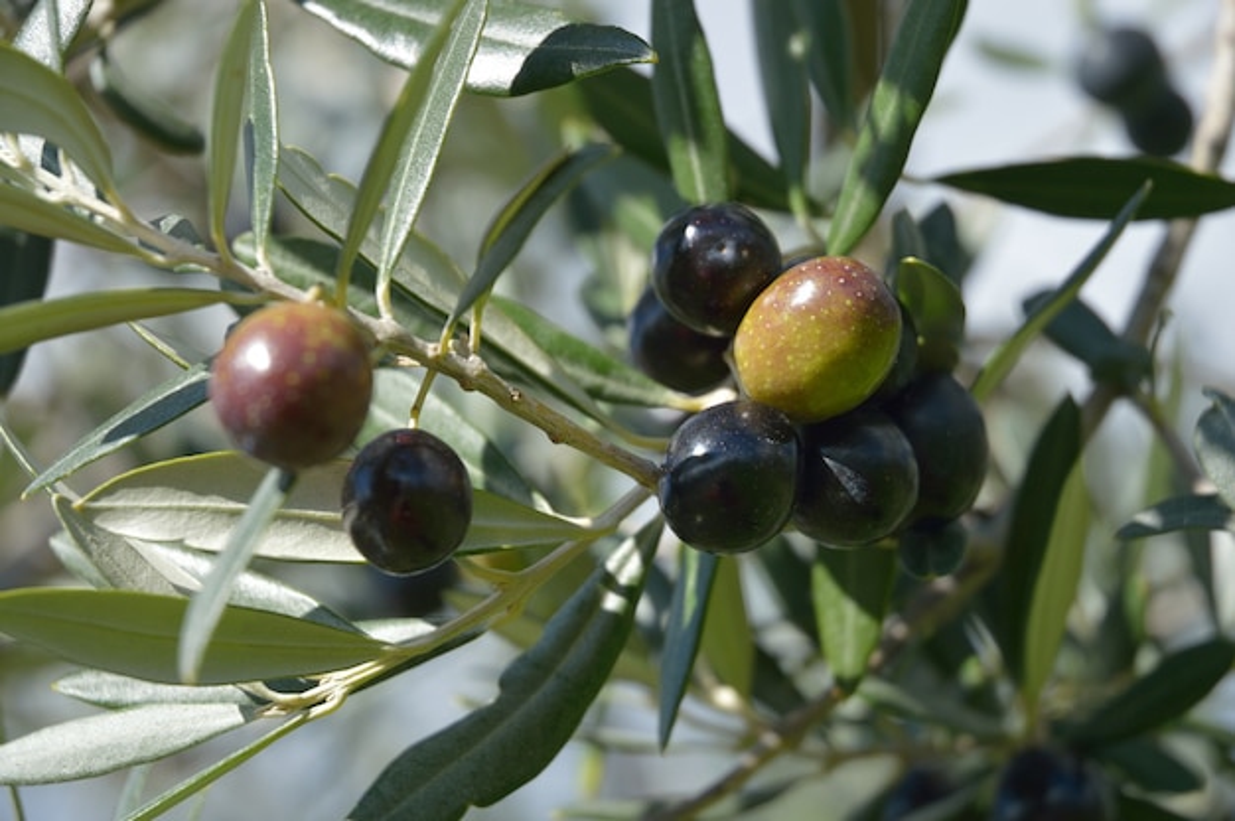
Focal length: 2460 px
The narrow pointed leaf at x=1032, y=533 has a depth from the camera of fifteen inches.
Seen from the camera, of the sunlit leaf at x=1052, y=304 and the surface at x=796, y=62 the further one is the surface at x=796, y=62.
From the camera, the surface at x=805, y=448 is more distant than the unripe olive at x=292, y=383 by two inches.
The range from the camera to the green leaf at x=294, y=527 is twelve inches.
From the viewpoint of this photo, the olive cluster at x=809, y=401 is twelve inches away.
